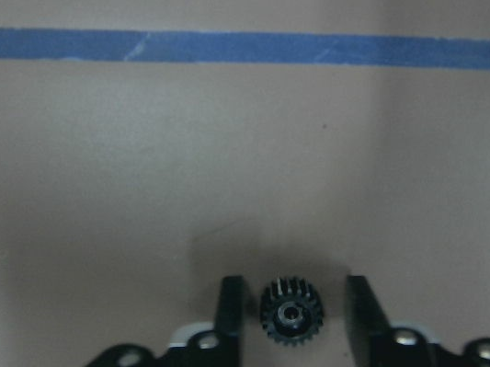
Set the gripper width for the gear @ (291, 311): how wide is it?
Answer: 2.2 cm
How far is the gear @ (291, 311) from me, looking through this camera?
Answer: 15.1 cm
